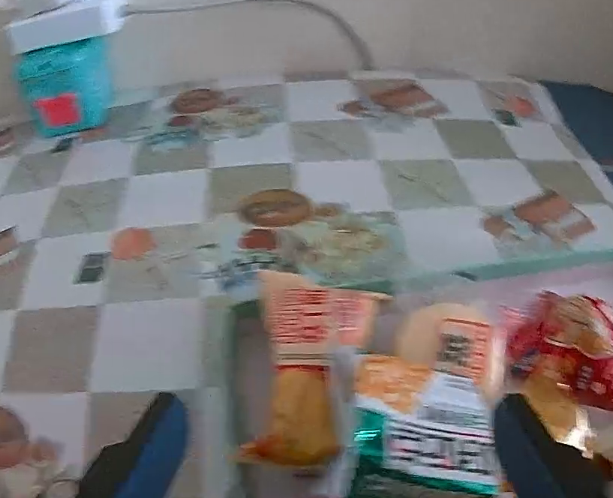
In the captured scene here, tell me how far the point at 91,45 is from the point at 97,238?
19.2cm

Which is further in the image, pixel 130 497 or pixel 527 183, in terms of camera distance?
pixel 527 183

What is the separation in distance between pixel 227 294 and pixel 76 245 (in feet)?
0.41

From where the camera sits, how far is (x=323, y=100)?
0.43m

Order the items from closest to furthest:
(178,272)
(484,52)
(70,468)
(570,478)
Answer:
(570,478) → (70,468) → (178,272) → (484,52)

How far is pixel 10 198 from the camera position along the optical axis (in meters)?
0.34

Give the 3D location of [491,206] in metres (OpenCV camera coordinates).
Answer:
(0.141, -0.034, 0.333)

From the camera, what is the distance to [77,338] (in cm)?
25.6

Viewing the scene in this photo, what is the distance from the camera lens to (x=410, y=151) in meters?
0.38

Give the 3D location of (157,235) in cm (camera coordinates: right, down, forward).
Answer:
(-10.4, -1.0, 31.2)

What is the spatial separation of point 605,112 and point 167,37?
505 millimetres

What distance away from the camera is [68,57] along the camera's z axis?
0.34m

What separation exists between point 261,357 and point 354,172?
0.573 ft

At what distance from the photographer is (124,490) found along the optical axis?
0.245ft

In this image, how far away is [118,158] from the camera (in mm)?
373

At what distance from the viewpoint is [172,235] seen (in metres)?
0.31

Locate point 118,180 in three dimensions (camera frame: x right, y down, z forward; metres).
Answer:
(-0.154, -0.057, 0.353)

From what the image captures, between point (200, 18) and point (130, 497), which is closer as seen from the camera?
point (130, 497)

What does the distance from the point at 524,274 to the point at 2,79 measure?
54.1 centimetres

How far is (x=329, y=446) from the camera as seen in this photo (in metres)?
0.17

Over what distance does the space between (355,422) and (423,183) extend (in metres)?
0.24

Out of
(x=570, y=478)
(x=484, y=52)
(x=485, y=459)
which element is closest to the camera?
(x=570, y=478)

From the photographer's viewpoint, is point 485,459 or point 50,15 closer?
point 485,459
